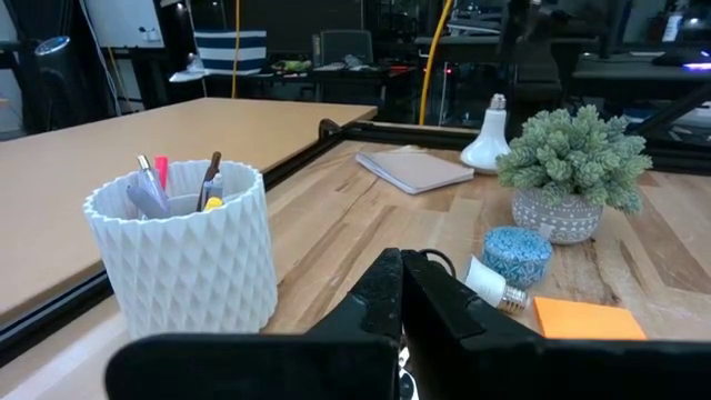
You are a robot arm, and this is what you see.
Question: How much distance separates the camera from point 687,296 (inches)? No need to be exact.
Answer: 13 inches

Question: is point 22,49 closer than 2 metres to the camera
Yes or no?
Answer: no

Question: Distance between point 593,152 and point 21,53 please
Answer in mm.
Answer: 3840 millimetres

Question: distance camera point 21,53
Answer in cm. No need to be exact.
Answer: 273 centimetres

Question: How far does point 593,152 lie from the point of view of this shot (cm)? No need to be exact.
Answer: 35 centimetres

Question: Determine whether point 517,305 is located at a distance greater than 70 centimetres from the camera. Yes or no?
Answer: no

